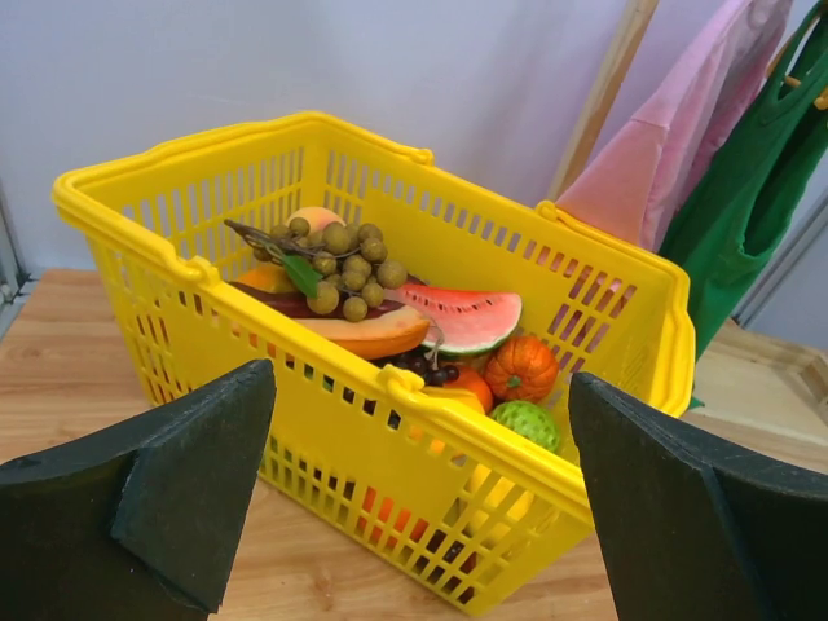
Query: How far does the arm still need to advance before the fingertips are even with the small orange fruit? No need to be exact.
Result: 22cm.
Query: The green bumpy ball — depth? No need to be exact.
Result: 50cm.
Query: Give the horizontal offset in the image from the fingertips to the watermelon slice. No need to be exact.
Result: 4cm right.
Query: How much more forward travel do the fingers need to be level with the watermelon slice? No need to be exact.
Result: 25cm.
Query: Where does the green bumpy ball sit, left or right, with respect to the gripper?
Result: Right.
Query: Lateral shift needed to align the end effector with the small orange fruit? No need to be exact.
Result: 10cm right.
